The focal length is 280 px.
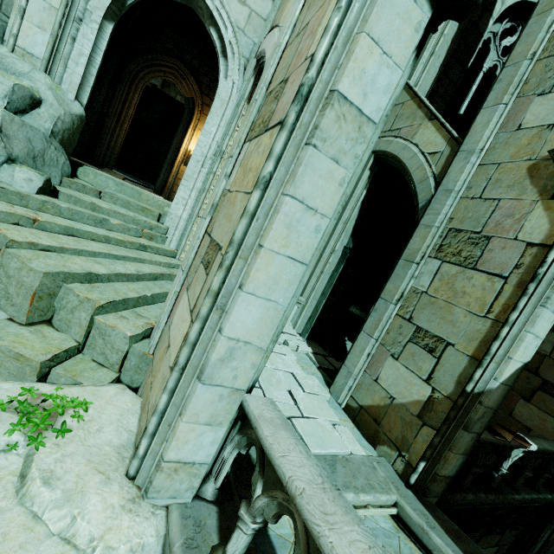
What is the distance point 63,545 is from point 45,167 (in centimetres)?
637

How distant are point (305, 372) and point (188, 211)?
5.15 metres

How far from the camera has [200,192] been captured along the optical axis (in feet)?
23.7

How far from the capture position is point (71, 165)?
22.0 feet

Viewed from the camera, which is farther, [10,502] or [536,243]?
[536,243]

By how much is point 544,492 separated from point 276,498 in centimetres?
867

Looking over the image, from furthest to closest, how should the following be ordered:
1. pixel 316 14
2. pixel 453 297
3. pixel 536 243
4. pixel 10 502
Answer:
pixel 453 297, pixel 536 243, pixel 316 14, pixel 10 502

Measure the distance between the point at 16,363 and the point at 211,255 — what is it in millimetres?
2983

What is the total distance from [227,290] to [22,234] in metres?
4.18

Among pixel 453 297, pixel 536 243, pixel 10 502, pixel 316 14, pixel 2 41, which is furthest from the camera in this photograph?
pixel 2 41

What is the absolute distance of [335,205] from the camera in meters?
2.32

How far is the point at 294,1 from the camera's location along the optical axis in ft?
12.8

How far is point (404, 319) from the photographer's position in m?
5.62

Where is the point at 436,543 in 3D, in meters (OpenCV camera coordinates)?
(2.06, 3.43, 3.57)

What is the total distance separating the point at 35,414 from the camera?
272cm

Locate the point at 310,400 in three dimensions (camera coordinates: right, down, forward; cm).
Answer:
(67, 246, 553)

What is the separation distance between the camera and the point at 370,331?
617 centimetres

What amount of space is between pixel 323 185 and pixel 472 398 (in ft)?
13.8

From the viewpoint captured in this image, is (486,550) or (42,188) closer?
(42,188)

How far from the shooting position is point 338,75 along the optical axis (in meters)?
2.07

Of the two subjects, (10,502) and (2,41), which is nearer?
(10,502)

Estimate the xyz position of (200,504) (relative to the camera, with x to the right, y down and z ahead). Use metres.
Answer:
(-0.77, 2.27, 2.77)

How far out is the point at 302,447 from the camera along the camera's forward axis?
87.4 inches
